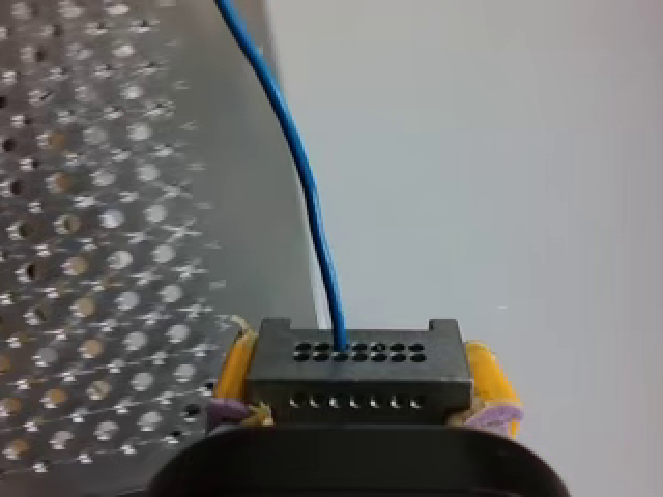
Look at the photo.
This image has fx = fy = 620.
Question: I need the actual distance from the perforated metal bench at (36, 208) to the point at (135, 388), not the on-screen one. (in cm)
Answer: About 9.7 centimetres.

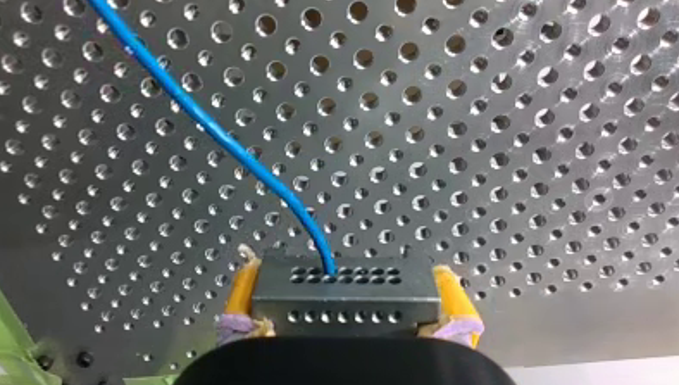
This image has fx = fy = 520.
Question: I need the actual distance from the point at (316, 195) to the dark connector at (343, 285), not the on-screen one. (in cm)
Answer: About 16.0 centimetres.

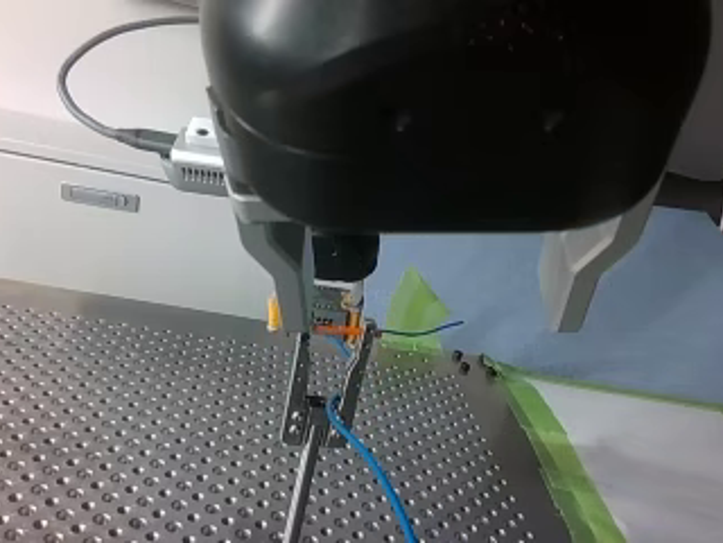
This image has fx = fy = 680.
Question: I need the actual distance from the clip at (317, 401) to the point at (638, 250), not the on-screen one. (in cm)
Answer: About 91.3 centimetres.

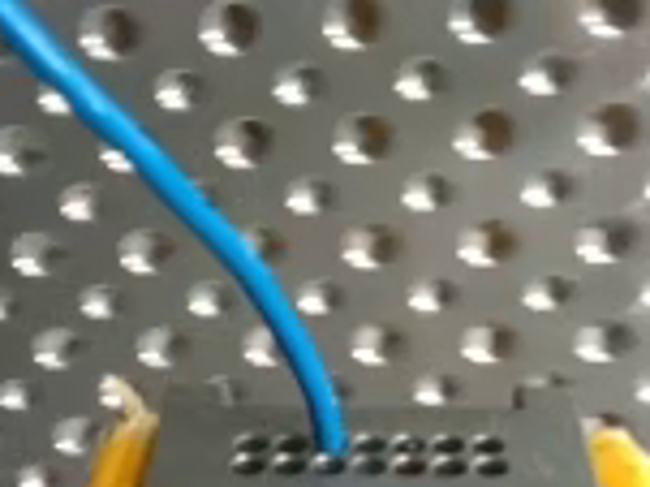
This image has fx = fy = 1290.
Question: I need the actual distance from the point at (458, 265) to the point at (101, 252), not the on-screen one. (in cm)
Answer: About 6.4 centimetres.

